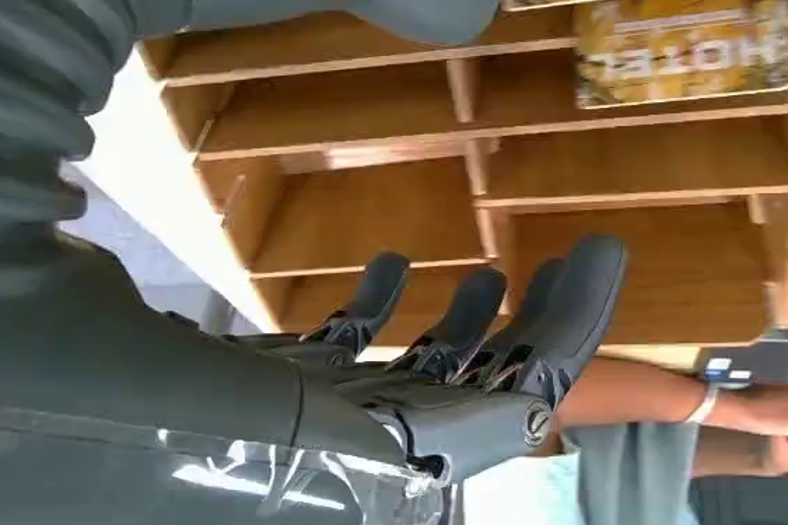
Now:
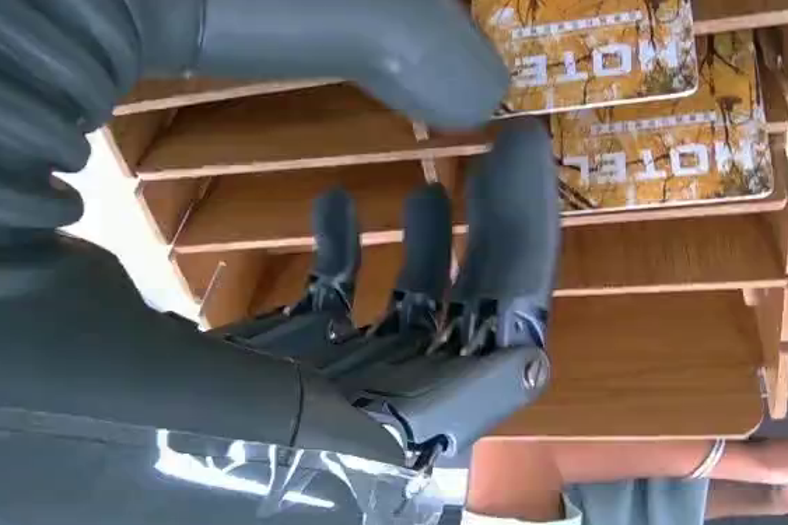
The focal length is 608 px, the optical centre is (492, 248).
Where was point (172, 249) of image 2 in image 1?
[196, 157]
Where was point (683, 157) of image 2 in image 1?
[706, 53]
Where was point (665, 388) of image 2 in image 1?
[675, 298]
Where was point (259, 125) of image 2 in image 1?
[285, 29]
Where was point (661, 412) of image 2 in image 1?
[671, 320]
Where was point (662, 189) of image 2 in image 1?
[685, 84]
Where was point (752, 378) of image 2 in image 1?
[758, 289]
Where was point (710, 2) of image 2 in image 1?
out of view
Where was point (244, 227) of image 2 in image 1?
[268, 133]
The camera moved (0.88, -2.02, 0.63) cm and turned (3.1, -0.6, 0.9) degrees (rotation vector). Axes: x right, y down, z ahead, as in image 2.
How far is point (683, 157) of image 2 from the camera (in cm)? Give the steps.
Same point in image 1: (706, 53)
Lens distortion: small
Corrected for the turn = (706, 53) rotated by (-3.1, 0.6, -0.9) degrees = (707, 85)
Shift in y = 85 − 157 = -72 px
Pixels from centre = 85 − 248 = -163 px
Depth = (focal length × move down − pixels from centre × move ahead) / shift = (608 × (-2.02) − (-163) × 0.63) / (-72) = (-1228.16 − (-102.69)) / (-72) = -1125.47 / (-72) = 15.6 cm
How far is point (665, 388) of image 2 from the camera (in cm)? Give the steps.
Same point in image 1: (675, 298)
Lens distortion: small
Corrected for the turn = (675, 298) rotated by (-3.1, 0.6, -0.9) degrees = (684, 329)
Shift in y = 329 − 388 = -59 px
Pixels from centre = 329 − 248 = 81 px
Depth = (focal length × move down − pixels from centre × move ahead) / shift = (608 × (-2.02) − 81 × 0.63) / (-59) = (-1228.16 − 51.03) / (-59) = -1279.19 / (-59) = 21.7 cm
